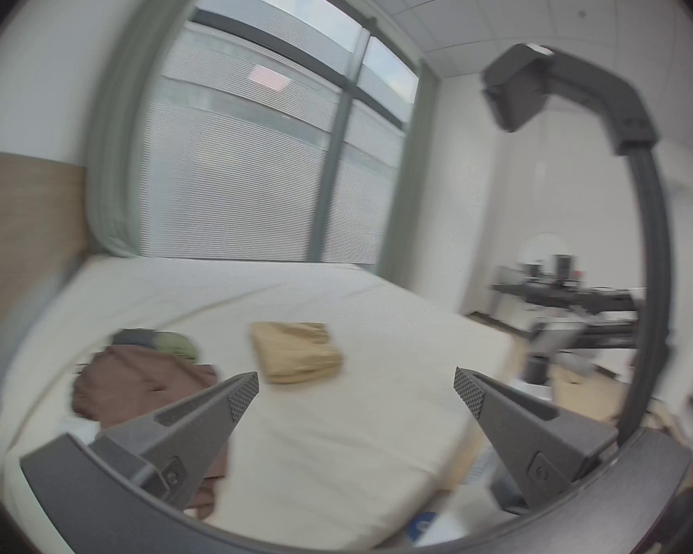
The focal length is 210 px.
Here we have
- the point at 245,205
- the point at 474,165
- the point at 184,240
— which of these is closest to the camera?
the point at 184,240

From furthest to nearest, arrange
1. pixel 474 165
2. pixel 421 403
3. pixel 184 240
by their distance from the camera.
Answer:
pixel 474 165 > pixel 184 240 > pixel 421 403

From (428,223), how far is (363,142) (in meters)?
1.086

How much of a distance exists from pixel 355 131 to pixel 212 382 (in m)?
2.034

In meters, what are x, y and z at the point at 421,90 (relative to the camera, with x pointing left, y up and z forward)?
(-0.831, 2.096, 1.769)

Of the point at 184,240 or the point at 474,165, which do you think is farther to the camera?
the point at 474,165

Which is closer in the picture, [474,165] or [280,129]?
[280,129]

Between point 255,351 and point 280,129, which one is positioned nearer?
point 255,351

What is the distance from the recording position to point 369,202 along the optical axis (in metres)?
2.004

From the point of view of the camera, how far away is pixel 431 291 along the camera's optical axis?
2.174m

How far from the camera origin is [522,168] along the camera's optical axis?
1.898 meters

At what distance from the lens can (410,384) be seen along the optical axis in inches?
22.06

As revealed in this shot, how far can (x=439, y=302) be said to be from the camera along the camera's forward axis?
6.946 feet

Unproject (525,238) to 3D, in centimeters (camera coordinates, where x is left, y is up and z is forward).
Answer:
(-210.4, 43.3, 196.8)

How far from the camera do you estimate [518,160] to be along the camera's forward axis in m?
1.910

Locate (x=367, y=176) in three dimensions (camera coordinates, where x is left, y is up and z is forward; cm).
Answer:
(-20.0, 97.1, 188.6)

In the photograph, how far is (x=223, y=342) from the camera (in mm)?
551

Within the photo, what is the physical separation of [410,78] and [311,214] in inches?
78.76

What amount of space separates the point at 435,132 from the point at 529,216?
4.923 feet

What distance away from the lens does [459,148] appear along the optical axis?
6.079ft

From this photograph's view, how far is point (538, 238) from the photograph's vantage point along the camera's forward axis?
1.826 meters

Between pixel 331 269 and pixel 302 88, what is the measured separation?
1476 mm

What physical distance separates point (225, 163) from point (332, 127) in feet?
3.049
